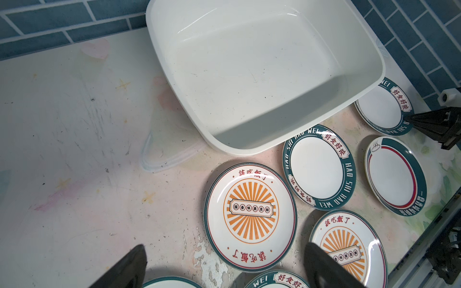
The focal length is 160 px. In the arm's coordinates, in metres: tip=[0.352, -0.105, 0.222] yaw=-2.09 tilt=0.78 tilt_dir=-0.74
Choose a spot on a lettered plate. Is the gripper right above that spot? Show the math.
Lettered plate: pixel (250, 217)
Where the gripper would land: (202, 217)
Gap right in the image ≈ 0.091 m
Gap up in the image ≈ -0.002 m
Image right, in the arm's axes = (cos(yaw), sin(yaw)) = (cos(-2.09), sin(-2.09)) = (-0.496, -0.868)
Image up, in the arm's axes = (-sin(yaw), cos(yaw)) = (0.868, -0.496)
Move = gap right * image right + gap up * image up = 0.091 * (-0.496, -0.868) + (-0.002) * (0.868, -0.496) = (-0.047, -0.078) m
New position = tip + move = (0.352, -0.105) + (-0.047, -0.078) = (0.305, -0.183) m
Distance to move = sqrt((-0.047)^2 + (-0.078)^2) = 0.091 m
Lined up (within 0.02 m)? 0.091 >= 0.02, so no
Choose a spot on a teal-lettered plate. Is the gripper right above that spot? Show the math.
Teal-lettered plate: pixel (319, 165)
Where the gripper would land: (202, 217)
Gap right in the image ≈ 0.262 m
Gap up in the image ≈ 0.098 m
Image right, in the arm's axes = (cos(yaw), sin(yaw)) = (cos(-2.09), sin(-2.09)) = (-0.496, -0.868)
Image up, in the arm's axes = (-sin(yaw), cos(yaw)) = (0.868, -0.496)
Move = gap right * image right + gap up * image up = 0.262 * (-0.496, -0.868) + 0.098 * (0.868, -0.496) = (-0.045, -0.276) m
New position = tip + move = (0.352, -0.105) + (-0.045, -0.276) = (0.307, -0.381) m
Distance to move = sqrt((-0.045)^2 + (-0.276)^2) = 0.280 m
Lined up (within 0.02 m)? 0.280 >= 0.02, so no
